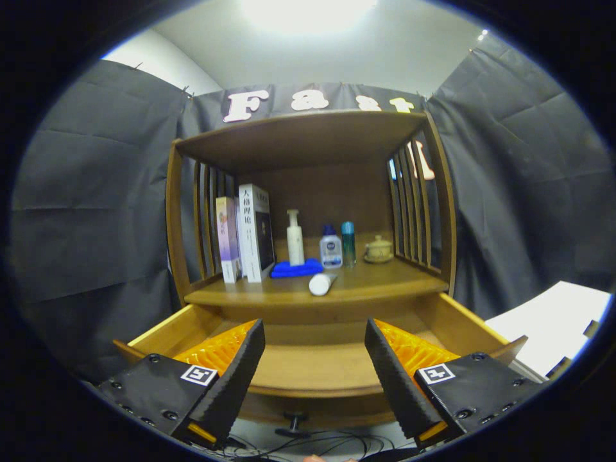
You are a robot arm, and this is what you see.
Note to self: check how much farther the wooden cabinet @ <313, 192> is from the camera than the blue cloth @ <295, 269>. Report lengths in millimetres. 162
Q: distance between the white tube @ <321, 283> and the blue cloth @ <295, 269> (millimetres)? 177
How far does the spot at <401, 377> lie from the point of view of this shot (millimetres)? 62
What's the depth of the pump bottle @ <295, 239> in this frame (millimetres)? 591
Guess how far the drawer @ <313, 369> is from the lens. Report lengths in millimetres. 284
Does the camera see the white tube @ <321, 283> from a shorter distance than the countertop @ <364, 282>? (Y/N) Y
